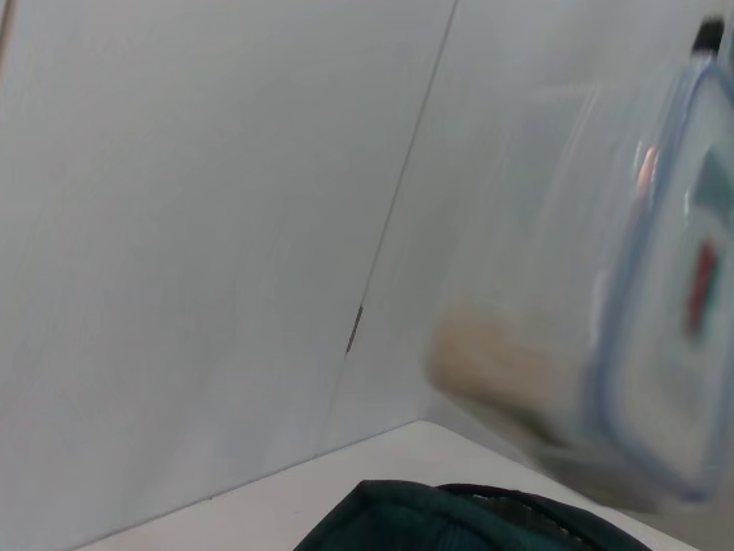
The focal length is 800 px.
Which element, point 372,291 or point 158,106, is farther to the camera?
point 372,291

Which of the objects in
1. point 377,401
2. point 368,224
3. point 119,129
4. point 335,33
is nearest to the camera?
point 119,129

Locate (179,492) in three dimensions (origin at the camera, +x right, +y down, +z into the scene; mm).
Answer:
(-129, 150, 559)

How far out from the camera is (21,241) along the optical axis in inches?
14.73

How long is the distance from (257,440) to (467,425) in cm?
46.1

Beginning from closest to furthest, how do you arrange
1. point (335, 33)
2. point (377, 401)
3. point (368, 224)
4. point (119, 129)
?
point (119, 129)
point (335, 33)
point (368, 224)
point (377, 401)

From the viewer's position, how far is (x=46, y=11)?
0.345 metres

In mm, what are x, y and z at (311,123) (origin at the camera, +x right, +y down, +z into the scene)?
(-36, -99, 524)

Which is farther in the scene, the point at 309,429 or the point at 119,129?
the point at 309,429

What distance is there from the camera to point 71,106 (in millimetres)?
371

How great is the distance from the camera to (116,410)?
1.549 feet

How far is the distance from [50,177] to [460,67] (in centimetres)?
39.0

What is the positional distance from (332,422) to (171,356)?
251 mm

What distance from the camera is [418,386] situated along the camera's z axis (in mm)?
855

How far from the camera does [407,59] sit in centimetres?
59.6

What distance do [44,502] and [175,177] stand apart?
195 millimetres

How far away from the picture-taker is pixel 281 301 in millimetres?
569

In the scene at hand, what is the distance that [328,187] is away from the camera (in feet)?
1.861

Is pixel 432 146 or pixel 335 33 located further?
pixel 432 146

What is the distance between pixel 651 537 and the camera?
87.6cm

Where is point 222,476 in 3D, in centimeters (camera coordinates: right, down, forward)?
(-10.7, 14.9, 59.8)

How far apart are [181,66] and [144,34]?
0.029 meters

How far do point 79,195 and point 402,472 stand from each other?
46.9 centimetres
